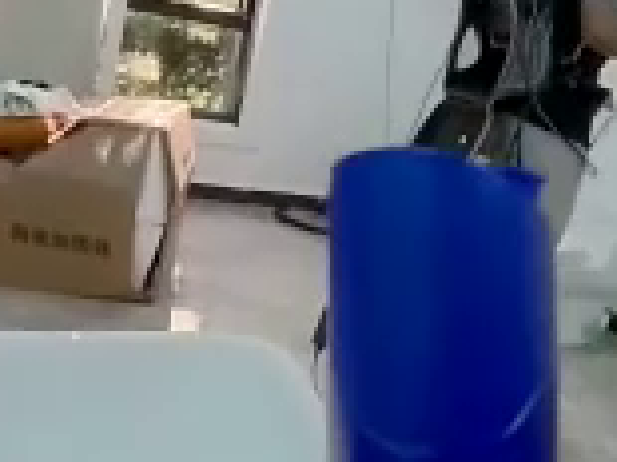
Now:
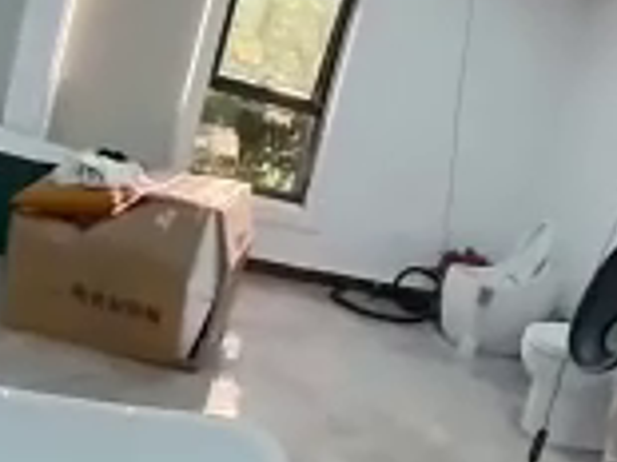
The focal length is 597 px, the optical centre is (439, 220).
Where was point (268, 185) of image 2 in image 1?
[198, 106]
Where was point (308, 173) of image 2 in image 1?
[239, 91]
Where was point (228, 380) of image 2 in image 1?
[186, 308]
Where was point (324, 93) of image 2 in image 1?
[250, 6]
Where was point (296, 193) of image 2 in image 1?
[228, 112]
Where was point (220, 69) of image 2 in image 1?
out of view
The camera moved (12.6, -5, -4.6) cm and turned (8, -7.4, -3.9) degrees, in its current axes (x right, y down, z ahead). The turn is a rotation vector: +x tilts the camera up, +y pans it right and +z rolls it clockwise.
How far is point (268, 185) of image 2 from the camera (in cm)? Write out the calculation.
Same point in image 1: (198, 106)
Lens distortion: too large to triangulate
Depth by eye ≈ 382.6 cm
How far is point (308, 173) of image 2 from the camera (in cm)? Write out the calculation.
Same point in image 1: (239, 91)
Lens distortion: too large to triangulate
Depth by eye ≈ 382.3 cm
